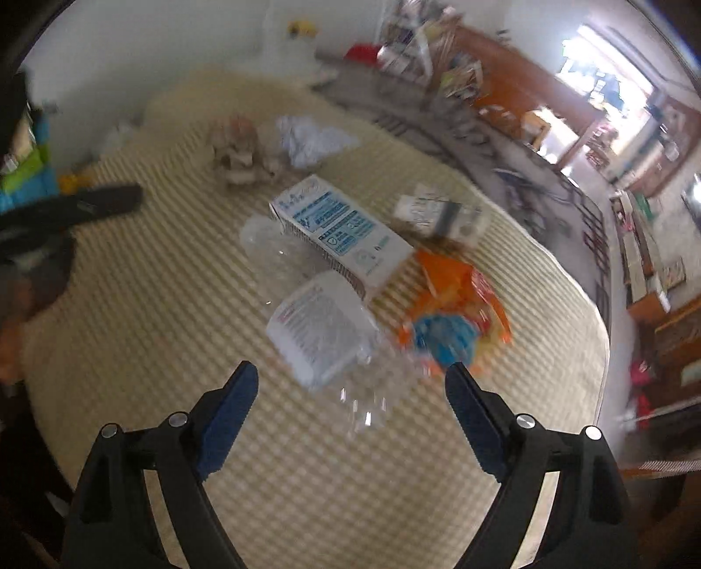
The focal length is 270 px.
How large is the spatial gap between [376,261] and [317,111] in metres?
0.29

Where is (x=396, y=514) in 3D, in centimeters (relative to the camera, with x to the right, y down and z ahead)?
(3.3, 15.8, 14.5)

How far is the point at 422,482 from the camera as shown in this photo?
0.518 feet

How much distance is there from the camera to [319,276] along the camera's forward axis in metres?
0.15

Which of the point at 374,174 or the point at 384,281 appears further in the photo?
the point at 374,174

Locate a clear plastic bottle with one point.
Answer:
[320, 337]

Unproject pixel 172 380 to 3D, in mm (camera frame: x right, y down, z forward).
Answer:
(-134, 63, 163)

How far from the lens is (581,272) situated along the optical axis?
283mm

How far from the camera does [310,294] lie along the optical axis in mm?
149

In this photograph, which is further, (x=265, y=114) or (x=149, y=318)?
(x=265, y=114)

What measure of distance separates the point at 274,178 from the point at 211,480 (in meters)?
0.28

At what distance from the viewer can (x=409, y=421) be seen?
0.582 feet

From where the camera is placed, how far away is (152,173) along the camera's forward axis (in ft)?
0.77

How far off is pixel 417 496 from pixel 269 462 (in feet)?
0.36

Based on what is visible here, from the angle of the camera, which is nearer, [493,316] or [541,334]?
[493,316]

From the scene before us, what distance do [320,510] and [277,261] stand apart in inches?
7.69

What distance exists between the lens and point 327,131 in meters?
0.22

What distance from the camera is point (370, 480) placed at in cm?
15.6
